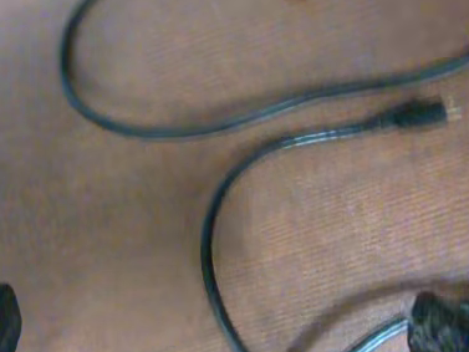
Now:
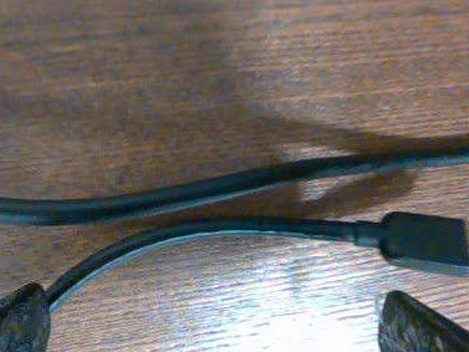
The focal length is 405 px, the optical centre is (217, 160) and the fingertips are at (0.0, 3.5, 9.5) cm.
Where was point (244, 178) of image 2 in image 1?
[290, 101]
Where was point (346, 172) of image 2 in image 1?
[361, 92]
